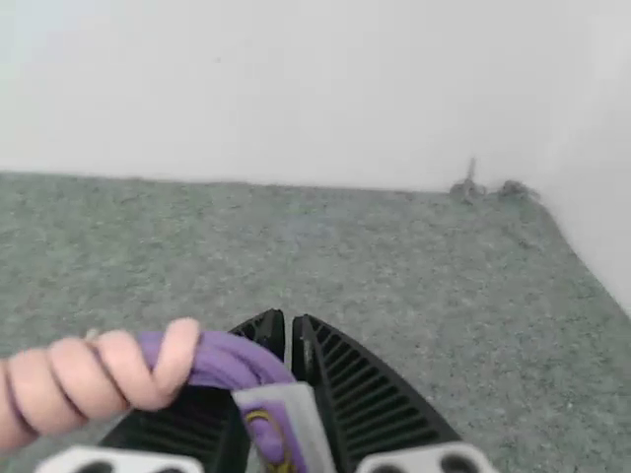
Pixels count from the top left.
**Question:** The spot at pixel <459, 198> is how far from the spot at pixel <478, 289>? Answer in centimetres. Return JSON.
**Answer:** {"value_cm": 14.2}

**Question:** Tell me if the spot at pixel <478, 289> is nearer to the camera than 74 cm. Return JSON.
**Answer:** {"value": true}

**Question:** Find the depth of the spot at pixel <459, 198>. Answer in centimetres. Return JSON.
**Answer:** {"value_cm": 53.4}

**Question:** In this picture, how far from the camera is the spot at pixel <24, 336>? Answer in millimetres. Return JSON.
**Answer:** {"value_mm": 304}

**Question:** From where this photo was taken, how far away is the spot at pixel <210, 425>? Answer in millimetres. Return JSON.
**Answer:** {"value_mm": 84}

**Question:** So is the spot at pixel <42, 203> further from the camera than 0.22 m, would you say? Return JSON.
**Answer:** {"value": true}

